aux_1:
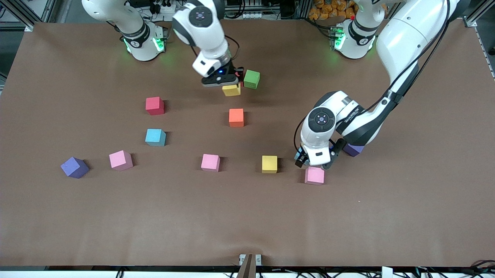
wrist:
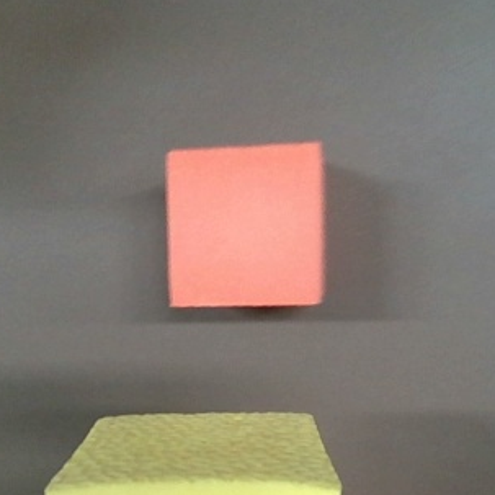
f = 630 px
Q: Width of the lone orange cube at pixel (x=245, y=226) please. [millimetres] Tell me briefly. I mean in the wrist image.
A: About 62 millimeters, judging by the image.
